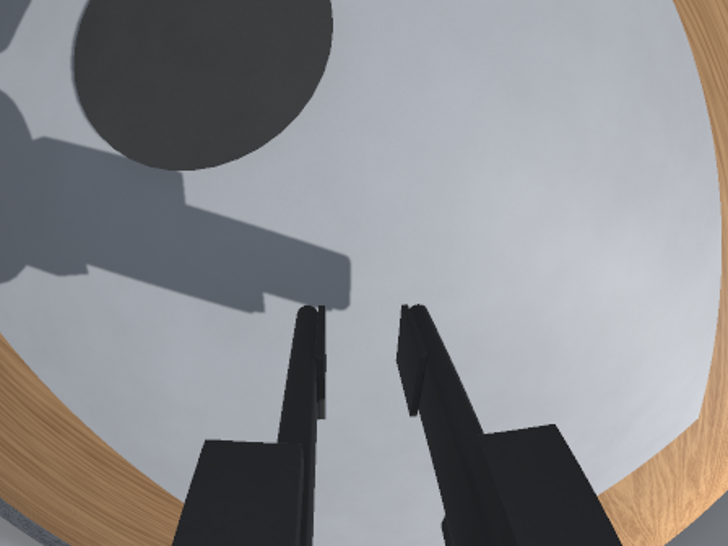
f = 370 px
Query: How far away does point (187, 423) sit from the point where this was shot?
Result: approx. 153 mm
Query: Tell me the distance between point (88, 504) and the coaster at (203, 44).
Result: approx. 309 mm
Query: How far from the camera would you say the coaster at (203, 44) is?
Result: approx. 93 mm
Query: what is distance of point (481, 369) to the camera
Result: approx. 159 mm
